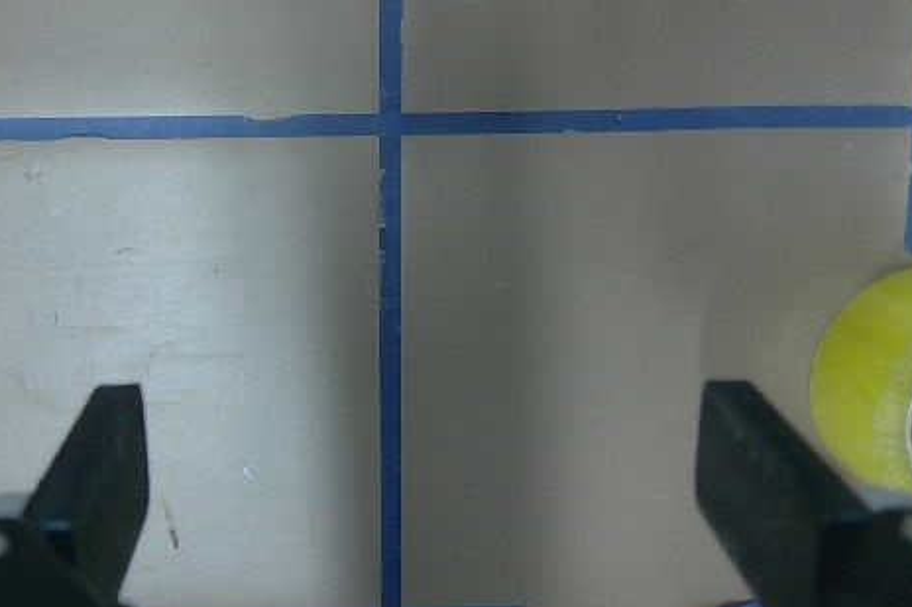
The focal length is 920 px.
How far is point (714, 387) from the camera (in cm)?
14.0
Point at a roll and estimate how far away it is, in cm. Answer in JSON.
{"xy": [899, 384], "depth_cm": 37.9}
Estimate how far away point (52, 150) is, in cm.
40.1
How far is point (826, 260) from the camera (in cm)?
42.0
